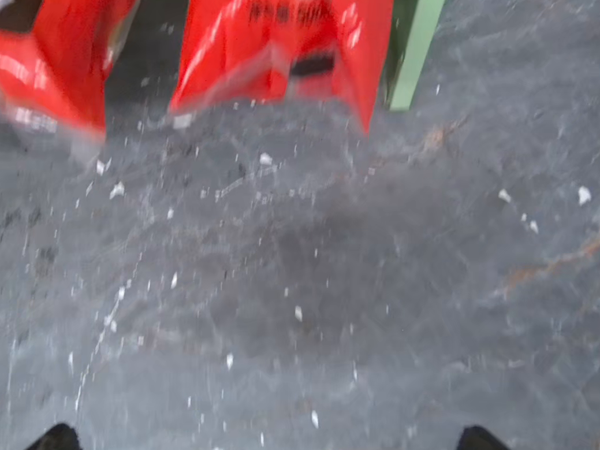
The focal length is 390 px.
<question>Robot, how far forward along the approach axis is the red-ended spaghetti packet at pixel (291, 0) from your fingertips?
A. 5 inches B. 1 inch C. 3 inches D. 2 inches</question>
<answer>C</answer>
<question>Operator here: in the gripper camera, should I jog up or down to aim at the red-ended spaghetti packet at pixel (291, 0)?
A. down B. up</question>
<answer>B</answer>
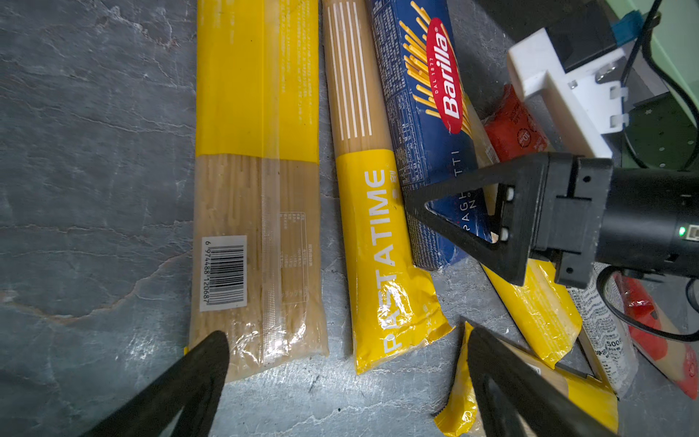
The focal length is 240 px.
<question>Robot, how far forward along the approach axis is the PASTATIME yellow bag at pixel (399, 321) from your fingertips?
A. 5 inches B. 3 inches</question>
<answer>B</answer>
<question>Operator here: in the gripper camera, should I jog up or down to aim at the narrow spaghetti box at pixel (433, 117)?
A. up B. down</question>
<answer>A</answer>
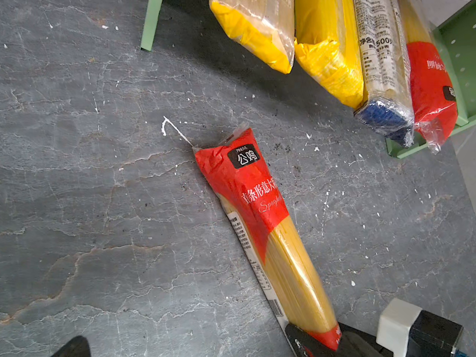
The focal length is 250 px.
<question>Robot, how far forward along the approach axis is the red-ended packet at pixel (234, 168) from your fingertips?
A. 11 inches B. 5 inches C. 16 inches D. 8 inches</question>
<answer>D</answer>
